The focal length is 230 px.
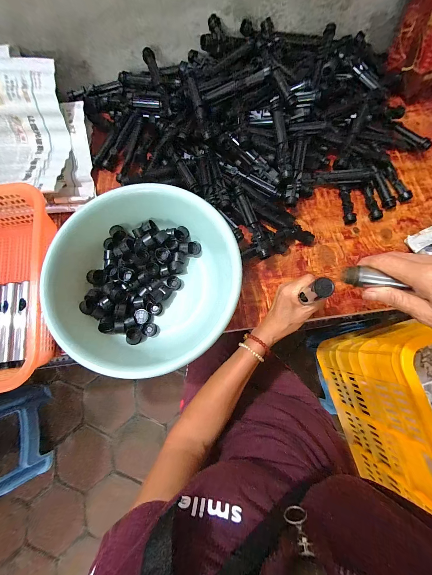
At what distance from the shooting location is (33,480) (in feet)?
3.100

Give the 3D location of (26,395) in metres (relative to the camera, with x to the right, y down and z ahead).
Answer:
(-0.806, 0.459, 0.965)

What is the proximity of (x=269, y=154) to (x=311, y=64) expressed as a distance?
259mm

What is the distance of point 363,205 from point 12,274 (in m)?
0.739

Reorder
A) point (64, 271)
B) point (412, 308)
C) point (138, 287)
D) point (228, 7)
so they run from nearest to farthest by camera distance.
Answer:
point (412, 308), point (64, 271), point (138, 287), point (228, 7)

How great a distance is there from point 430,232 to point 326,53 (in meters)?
0.441

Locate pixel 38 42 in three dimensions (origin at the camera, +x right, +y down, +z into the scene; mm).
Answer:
(-369, -510, 473)

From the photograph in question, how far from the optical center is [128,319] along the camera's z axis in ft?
1.316

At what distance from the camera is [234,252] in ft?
1.149

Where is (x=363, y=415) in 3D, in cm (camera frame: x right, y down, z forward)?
(32.0, 27.7, 49.3)

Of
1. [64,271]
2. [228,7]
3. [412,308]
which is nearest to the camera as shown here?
[412,308]

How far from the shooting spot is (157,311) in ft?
1.381

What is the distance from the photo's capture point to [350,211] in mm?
464

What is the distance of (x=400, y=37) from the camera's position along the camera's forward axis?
490 mm

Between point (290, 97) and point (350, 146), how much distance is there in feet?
0.502

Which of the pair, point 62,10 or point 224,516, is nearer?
point 224,516

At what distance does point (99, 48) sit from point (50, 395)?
128.5cm

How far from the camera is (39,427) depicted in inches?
39.79

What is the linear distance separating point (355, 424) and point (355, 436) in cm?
4.1

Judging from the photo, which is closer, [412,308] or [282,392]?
[412,308]

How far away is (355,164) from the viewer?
0.469 metres

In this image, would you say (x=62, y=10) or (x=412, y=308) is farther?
(x=62, y=10)

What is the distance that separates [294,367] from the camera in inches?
39.77
